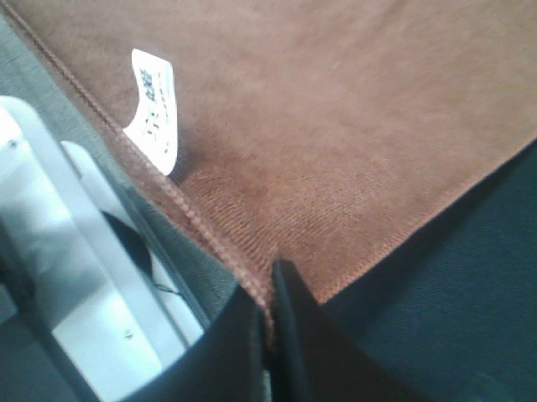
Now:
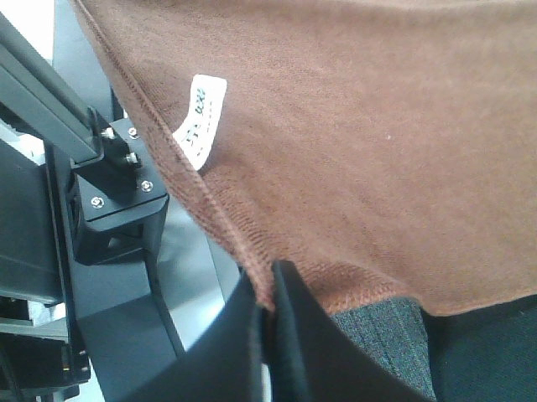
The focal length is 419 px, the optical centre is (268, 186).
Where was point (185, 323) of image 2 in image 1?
[76, 319]
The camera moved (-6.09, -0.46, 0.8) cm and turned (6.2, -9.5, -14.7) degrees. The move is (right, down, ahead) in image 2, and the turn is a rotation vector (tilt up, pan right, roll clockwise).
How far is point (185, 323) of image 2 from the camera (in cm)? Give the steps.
In image 1: (76, 319)
Lens distortion: small
With the camera's turn undone = (76, 319) rotated by (-6.2, 9.5, 14.7) degrees = (118, 316)
Shift in x = 118 - 185 = -67 px
Pixels from centre = 118 - 268 = -150 px
Depth = (focal length · move right - pixels from centre · move ahead) / shift = (419 · (-6.09) - (-150) · 0.8) / (-67) = (-2551.71 - (-120)) / (-67) = -2431.71 / (-67) = 36.3 cm
